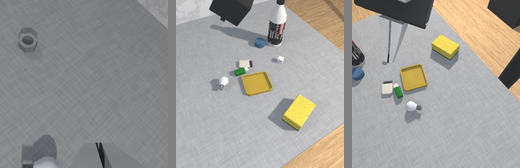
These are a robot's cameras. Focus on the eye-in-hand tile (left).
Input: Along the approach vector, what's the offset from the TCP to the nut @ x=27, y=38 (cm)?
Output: The nut @ x=27, y=38 is 32.4 cm ahead.
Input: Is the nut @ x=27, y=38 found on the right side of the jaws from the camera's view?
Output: no
